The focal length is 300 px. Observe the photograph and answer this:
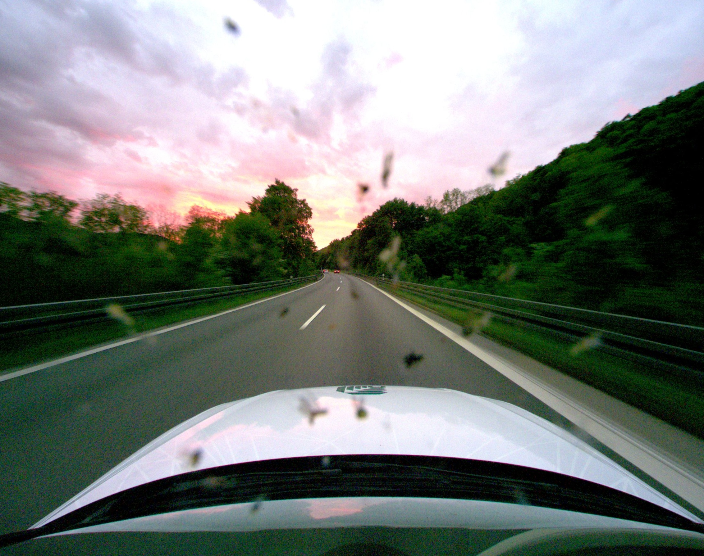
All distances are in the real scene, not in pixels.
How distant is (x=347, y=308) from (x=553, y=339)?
8.60 meters

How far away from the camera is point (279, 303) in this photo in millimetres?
16159

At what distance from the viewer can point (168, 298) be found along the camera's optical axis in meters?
11.5

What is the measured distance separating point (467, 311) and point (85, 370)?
8.91 m

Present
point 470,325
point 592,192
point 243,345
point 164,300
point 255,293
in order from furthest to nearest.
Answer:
point 592,192
point 255,293
point 164,300
point 470,325
point 243,345

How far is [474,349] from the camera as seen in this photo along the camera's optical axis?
19.6 ft

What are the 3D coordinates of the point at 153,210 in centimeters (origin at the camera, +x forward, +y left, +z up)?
(6703, 4388, 1464)

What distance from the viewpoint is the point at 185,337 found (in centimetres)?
756

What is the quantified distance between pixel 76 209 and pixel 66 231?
31.4 ft

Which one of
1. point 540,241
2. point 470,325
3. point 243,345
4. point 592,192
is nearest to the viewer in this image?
point 243,345

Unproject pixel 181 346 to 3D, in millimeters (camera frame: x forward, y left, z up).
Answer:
(6596, 3679, -1453)

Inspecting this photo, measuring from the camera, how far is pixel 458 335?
23.7ft

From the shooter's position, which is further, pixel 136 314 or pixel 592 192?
pixel 592 192

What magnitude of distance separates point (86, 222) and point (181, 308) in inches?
2712

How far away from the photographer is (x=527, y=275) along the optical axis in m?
19.3

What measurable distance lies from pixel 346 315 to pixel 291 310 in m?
3.15

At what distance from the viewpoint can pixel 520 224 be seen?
77006 mm

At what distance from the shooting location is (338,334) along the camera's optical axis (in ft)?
24.8

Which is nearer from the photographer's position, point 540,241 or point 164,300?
point 164,300

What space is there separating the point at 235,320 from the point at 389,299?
31.1ft

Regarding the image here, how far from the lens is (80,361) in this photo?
558 centimetres

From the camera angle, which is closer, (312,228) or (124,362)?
(124,362)

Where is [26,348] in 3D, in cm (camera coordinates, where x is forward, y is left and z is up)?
(597, 629, -134)
